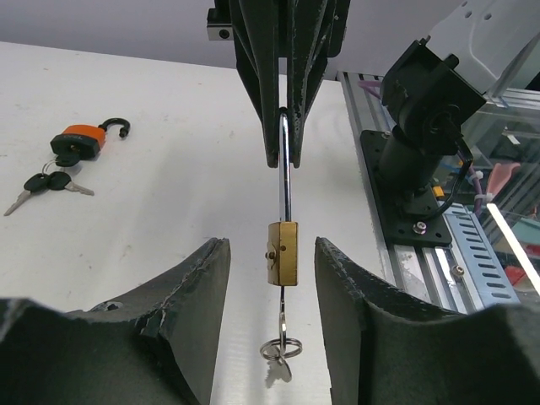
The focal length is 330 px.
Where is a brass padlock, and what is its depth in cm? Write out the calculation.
Pixel: (282, 246)
Endpoints: (281, 222), (281, 285)
Size in the image = 285 - 222 = 63 px
Physical size ≈ 2.5 cm
Distance = focal length × physical size / size in the image = 330 × 2.5 / 63 = 13.1 cm
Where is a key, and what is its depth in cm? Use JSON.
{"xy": [38, 181], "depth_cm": 33.0}
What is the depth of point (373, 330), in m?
0.060
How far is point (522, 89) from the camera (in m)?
0.651
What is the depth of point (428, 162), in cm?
34.5
